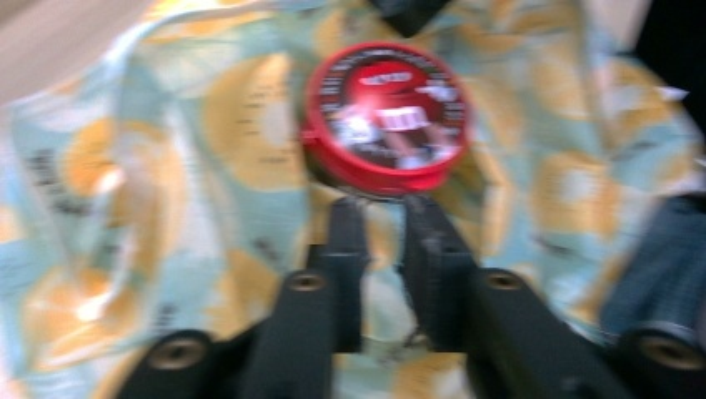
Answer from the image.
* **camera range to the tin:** 0.132 metres
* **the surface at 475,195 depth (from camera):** 0.163 metres
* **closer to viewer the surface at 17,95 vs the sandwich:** can't see any sandwich
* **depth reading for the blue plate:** not in the image
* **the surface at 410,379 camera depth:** 0.130 metres
